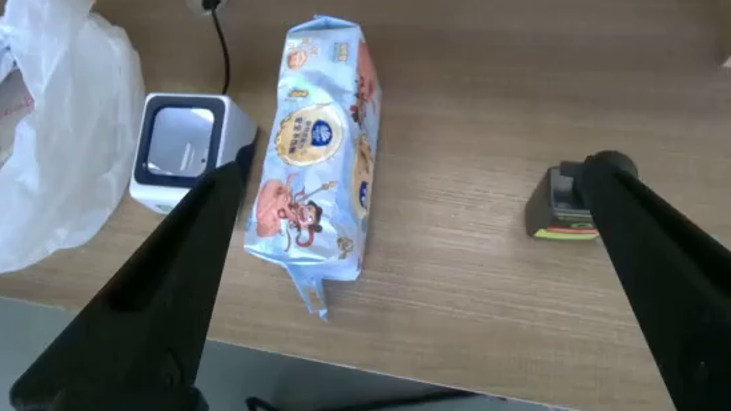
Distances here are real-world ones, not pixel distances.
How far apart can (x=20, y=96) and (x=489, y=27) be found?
0.572 meters

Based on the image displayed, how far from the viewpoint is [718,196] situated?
387 millimetres

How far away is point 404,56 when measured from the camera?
47.3 centimetres

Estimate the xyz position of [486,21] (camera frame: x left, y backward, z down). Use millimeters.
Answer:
(-134, -469, -202)

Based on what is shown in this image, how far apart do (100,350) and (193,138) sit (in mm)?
385

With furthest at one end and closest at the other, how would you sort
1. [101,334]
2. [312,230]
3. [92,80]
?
[92,80]
[312,230]
[101,334]

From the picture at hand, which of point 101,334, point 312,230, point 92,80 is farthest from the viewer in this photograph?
point 92,80

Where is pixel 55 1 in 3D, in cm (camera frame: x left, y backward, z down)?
(30.9, -43.3, -20.4)

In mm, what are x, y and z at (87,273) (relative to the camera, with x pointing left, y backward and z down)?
(295, -467, 72)

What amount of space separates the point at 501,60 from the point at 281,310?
34.1cm

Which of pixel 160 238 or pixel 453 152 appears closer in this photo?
pixel 160 238

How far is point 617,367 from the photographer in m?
0.362

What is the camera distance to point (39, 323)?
4.010 feet

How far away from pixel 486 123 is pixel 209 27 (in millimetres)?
353

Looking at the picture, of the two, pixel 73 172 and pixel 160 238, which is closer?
pixel 160 238

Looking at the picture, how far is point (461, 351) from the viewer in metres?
0.383

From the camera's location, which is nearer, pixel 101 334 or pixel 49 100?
pixel 101 334

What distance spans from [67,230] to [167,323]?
0.469 m

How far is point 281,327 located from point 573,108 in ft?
1.176

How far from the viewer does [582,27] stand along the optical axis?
450mm

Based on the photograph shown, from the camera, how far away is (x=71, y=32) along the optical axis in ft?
1.438

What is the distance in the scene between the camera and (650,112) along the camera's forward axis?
1.362 ft

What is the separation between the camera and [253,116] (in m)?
0.484
